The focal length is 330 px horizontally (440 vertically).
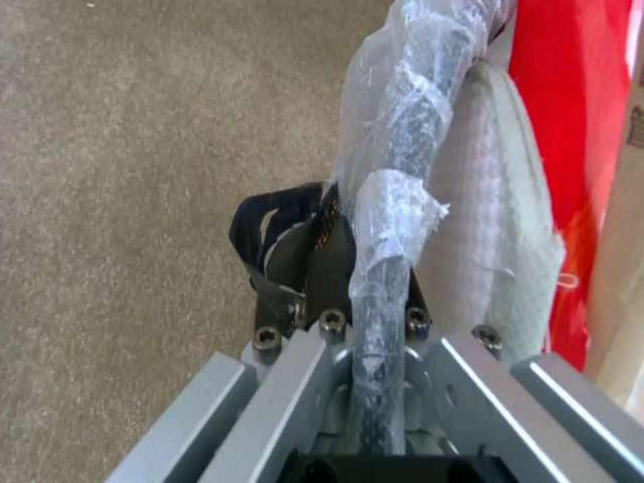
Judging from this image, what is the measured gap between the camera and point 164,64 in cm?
46.6

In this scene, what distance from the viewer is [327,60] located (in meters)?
0.61

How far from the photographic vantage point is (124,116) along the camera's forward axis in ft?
1.38

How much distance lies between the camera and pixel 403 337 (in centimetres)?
9.9

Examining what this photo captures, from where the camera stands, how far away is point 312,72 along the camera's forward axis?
58.2 centimetres

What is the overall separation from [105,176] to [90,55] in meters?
0.14

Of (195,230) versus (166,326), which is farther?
(195,230)

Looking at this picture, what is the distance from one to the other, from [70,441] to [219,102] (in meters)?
0.36

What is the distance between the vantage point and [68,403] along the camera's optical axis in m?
0.31

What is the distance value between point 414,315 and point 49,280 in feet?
1.27

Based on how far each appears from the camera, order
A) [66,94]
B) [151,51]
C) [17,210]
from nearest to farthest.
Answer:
[17,210], [66,94], [151,51]

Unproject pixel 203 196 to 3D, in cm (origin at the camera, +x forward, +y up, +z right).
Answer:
(43.2, 4.7, -15.3)

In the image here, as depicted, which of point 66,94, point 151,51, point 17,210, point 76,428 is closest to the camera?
point 76,428

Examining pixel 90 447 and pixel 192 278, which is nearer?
pixel 90 447

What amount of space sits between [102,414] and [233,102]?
13.63 inches

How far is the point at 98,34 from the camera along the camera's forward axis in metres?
0.44

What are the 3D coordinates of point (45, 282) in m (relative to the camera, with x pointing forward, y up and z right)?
(0.335, -0.029, -0.282)

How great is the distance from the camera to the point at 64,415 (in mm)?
309

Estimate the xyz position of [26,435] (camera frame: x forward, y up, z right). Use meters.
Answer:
(0.295, -0.130, -0.266)

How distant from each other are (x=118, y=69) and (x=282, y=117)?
229 mm

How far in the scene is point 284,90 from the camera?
0.54m

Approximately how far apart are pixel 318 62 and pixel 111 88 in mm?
333
